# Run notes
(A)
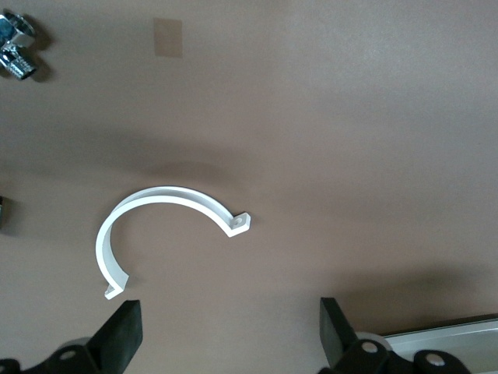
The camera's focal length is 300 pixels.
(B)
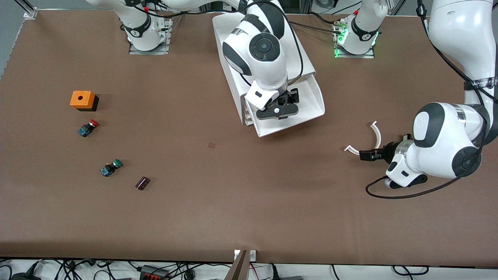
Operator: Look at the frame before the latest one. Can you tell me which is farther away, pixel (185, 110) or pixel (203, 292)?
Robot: That's pixel (203, 292).
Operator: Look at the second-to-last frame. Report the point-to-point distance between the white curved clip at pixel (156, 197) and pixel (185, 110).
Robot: Somewhere around 92 mm.
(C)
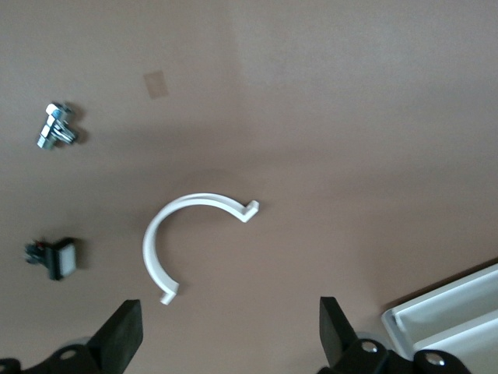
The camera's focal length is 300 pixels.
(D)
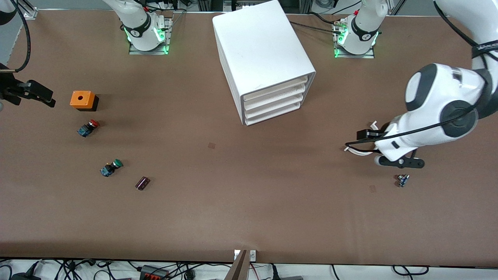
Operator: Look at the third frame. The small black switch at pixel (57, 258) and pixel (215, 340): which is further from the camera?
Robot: My answer is pixel (215, 340).
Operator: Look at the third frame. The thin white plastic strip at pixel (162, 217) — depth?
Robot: Roughly 390 mm.
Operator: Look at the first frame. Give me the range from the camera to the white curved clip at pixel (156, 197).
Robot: The depth is 305 mm.
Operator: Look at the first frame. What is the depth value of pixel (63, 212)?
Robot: The camera is 328 mm from pixel (63, 212).
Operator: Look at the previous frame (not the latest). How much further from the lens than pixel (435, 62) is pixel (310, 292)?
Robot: 95 mm farther.
